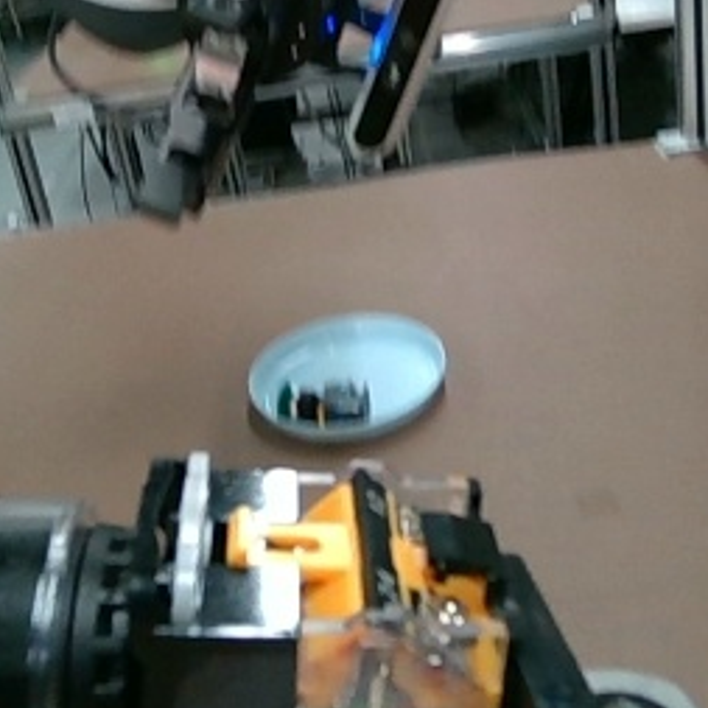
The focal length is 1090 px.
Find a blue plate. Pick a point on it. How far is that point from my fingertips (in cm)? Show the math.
Where the fingertips would meet: at (243, 600), depth ~ 16.4 cm
Blue plate: at (373, 356), depth ~ 103.3 cm
Ahead = object depth - fingertip depth = 103.3 - 16.4 = 86.9 cm
Right of the fingertips ~ 6.7 cm
Down from the fingertips ~ 8.4 cm
Straight-line distance = sqrt(ahead**2 + right**2 + down**2) = sqrt(86.9**2 + 6.7**2 + 8.4**2) = 87.6 cm
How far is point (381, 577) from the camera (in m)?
0.12
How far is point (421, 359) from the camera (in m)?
1.01
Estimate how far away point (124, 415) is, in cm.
103.2
